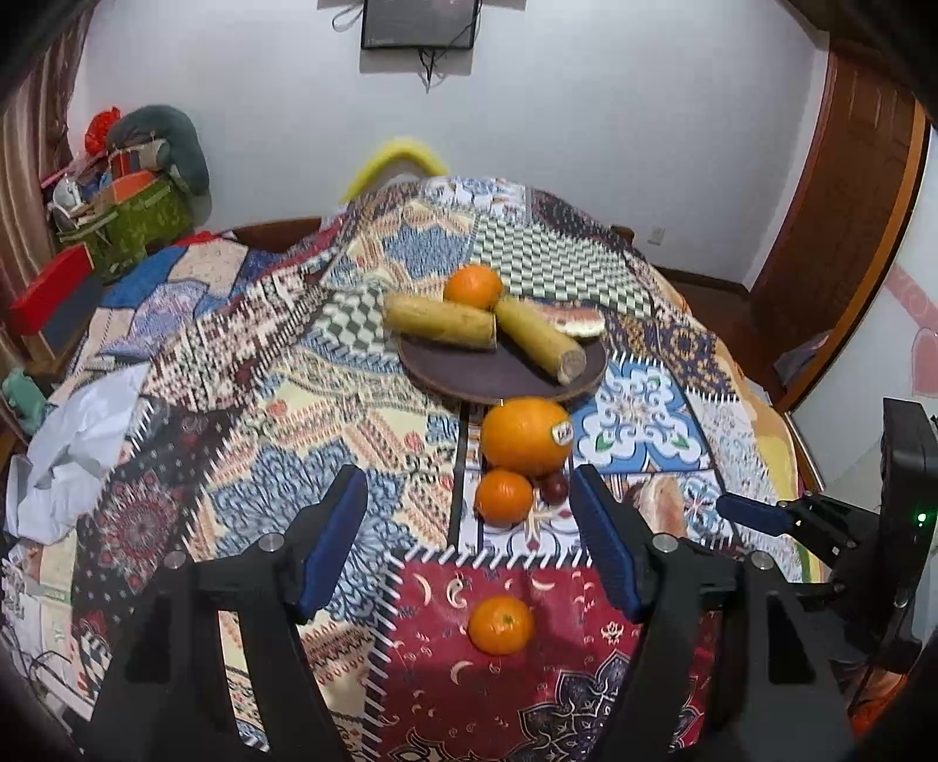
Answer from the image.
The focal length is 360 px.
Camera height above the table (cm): 21
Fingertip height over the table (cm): 10
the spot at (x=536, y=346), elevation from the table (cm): 3
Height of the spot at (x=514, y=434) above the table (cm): 4
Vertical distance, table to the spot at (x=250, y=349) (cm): 0
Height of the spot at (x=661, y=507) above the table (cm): 4
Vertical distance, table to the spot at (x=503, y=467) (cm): 2
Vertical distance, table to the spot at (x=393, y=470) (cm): 0
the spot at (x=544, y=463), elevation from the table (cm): 3
